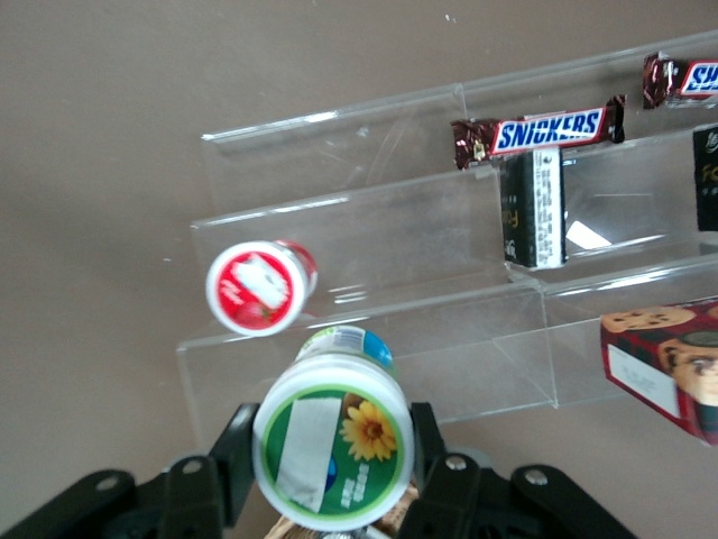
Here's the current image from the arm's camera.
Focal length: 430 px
The estimated depth of the small white-and-green gum bottle near (334, 450) from the camera is 13.3 centimetres.
Seen from the camera, of the surface at (20, 356) and the surface at (404, 465) the further one is the surface at (20, 356).
The distance from the camera to the surface at (160, 311) comes out to 42.6 centimetres.
The surface at (414, 119) appears at a camera distance of 40.3 centimetres.
The 3D distance between the surface at (175, 385) and the small white-and-green gum bottle near (334, 450) comes to 35.5 centimetres.
The surface at (155, 219) appears at a camera distance of 41.7 centimetres.
From the camera, the surface at (175, 385) is more distant than the surface at (456, 465) by 33.0 centimetres.
